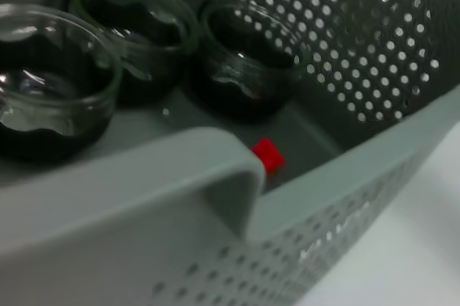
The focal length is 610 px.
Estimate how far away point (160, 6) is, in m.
0.398
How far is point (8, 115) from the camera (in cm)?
29.1
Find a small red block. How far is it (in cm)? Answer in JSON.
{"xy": [270, 154], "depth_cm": 37.7}
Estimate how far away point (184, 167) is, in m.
0.088
